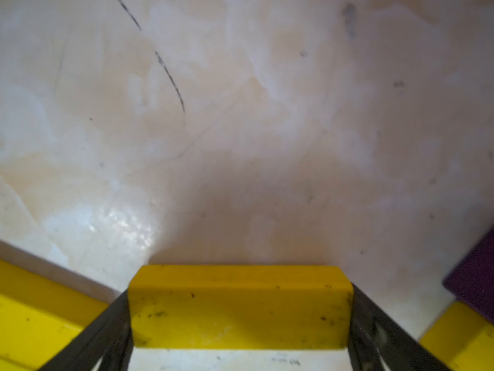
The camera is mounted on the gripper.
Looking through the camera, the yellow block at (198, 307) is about 8 cm away.
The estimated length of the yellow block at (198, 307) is 9 cm.
